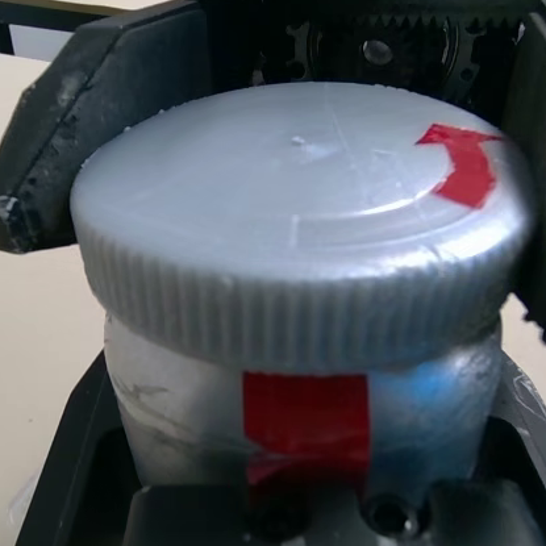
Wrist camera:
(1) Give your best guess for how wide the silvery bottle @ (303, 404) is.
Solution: ~53 millimeters.
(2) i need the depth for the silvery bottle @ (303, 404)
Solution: ~63 millimeters.
